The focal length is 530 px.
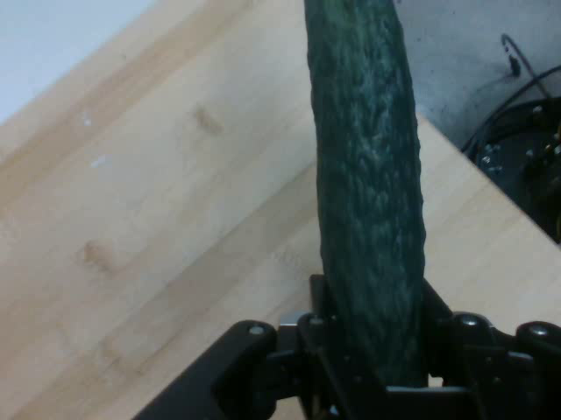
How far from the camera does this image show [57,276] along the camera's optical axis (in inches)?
11.48

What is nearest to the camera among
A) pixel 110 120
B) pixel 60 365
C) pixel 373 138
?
pixel 373 138

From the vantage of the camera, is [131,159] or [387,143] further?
[131,159]

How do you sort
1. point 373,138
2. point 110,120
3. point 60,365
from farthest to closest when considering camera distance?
point 110,120, point 60,365, point 373,138

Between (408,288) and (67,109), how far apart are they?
24.6 cm

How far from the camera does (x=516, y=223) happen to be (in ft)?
0.938

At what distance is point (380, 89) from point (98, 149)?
0.688 feet

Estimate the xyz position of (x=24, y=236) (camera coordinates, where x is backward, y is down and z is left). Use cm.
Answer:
(-29.7, 1.5, 14.3)

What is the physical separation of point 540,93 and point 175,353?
811 millimetres

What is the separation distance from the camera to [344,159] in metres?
0.145

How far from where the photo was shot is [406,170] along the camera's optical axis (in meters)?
0.145

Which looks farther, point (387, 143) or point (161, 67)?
point (161, 67)

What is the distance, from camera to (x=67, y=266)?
0.292 meters

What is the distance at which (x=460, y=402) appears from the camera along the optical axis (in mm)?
107

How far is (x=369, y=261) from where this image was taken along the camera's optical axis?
14.2 centimetres

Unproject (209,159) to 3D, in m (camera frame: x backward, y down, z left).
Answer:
(-0.302, -0.028, 0.041)

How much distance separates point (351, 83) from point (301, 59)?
179 mm

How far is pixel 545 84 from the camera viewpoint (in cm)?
88.0

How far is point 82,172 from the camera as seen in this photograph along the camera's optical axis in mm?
304

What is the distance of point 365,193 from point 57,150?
0.741ft

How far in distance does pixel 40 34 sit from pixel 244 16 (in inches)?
5.00

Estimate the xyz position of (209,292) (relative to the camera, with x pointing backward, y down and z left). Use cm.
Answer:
(-28.5, 4.5, 3.8)
